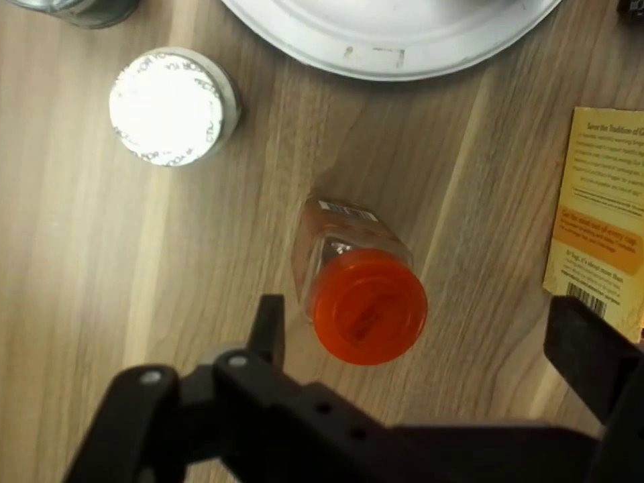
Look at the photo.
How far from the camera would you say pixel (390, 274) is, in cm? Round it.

17cm

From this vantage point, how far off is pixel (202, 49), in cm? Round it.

25cm

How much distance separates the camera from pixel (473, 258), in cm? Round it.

30cm

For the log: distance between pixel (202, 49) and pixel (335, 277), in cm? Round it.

15cm

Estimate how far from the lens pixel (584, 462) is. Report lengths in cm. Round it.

9cm

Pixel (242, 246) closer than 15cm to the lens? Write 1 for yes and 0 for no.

0

